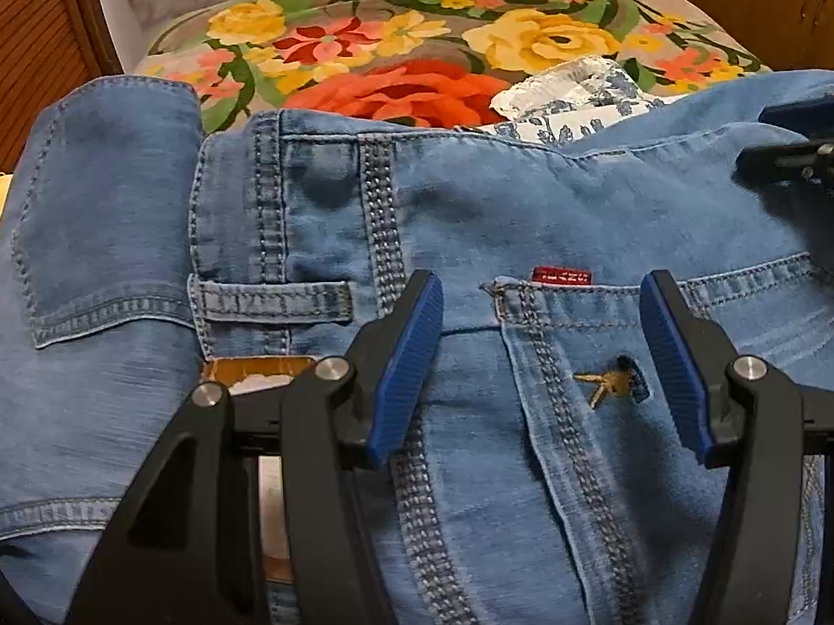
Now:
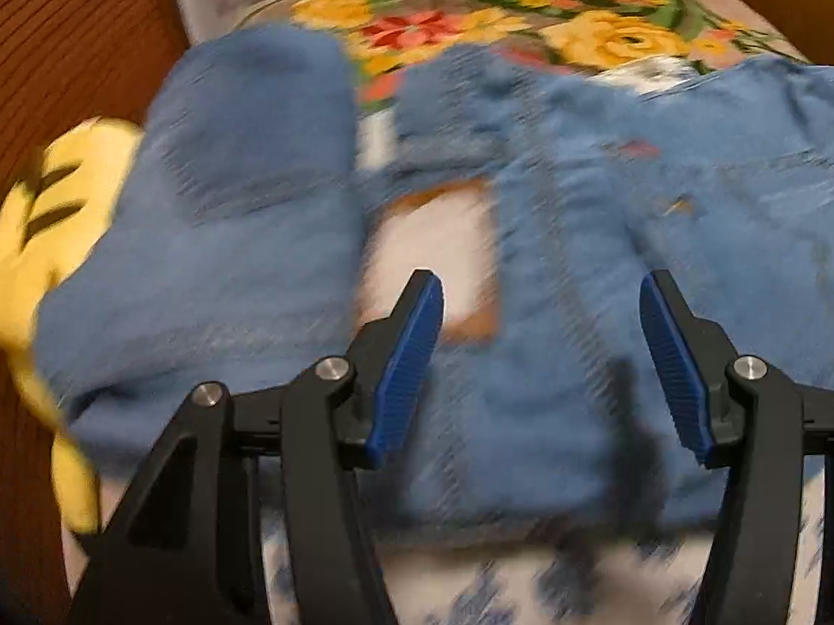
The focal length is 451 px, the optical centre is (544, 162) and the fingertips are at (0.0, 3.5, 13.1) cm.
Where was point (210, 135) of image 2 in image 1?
[48, 232]
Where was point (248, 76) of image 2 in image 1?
[85, 153]
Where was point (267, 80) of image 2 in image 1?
[102, 159]
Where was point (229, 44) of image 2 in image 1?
[76, 105]
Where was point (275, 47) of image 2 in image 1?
[112, 113]
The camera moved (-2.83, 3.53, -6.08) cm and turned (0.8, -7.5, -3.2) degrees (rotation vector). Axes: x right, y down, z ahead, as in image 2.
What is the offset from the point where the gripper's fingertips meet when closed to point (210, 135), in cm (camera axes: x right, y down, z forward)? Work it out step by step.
In image 1: (48, 232)
Lens distortion: too large to triangulate
Depth by eye ≈ 19.3 cm
Right of the camera ≈ -17.9 cm
Down from the camera ≈ -1.4 cm
From the fingertips = (right, down, depth) − fingertips = (-17.9, -1.4, 19.3) − (0.0, 3.5, 13.1) = (-17.9, -4.9, 6.2) cm
Is that point where the fingertips would close? no
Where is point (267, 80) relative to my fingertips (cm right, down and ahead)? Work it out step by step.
In image 1: (102, 159)
Lens distortion: too large to triangulate
Depth by eye ≈ 21.8 cm
Right of the camera ≈ -15.8 cm
Down from the camera ≈ -4.7 cm
From the fingertips = (right, down, depth) − fingertips = (-15.8, -4.7, 21.8) − (0.0, 3.5, 13.1) = (-15.8, -8.2, 8.7) cm
Is that point where the fingertips would close? no
